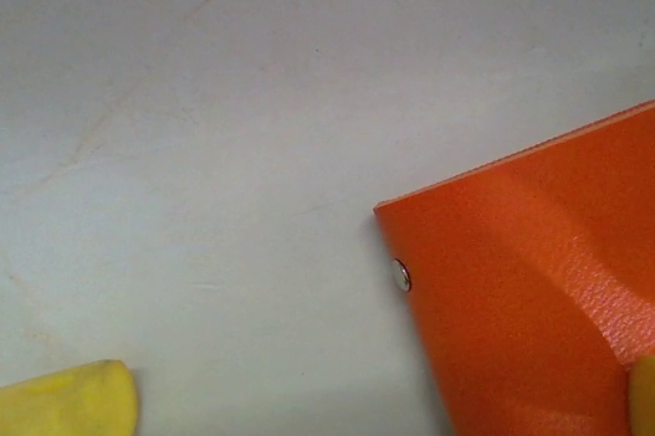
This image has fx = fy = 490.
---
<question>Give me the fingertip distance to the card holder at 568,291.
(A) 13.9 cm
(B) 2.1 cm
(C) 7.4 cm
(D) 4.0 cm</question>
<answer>D</answer>
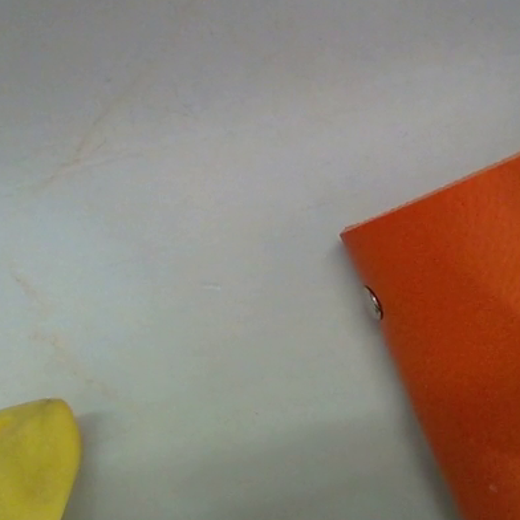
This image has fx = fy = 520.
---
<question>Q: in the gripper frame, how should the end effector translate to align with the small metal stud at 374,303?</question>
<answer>Right by 0.7 cm, then up by 1.6 cm.</answer>
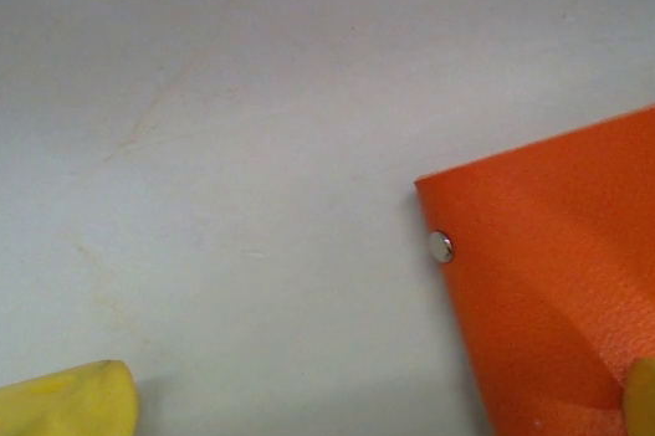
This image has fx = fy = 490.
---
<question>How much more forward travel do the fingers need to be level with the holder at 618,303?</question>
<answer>0.8 cm.</answer>
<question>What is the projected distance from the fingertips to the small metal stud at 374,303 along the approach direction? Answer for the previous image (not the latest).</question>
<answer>1.5 cm.</answer>
